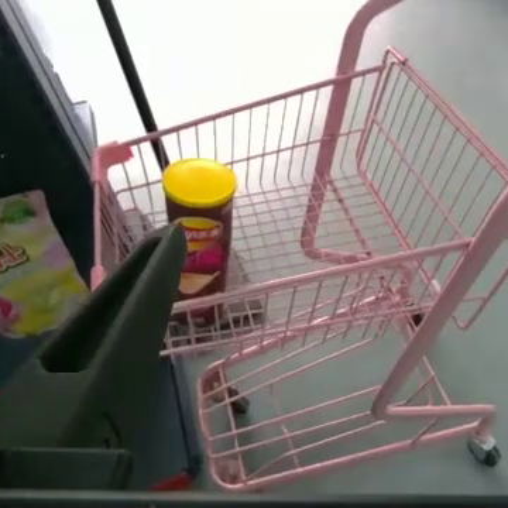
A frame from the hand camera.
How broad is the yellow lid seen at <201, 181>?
approx. 6.8 cm
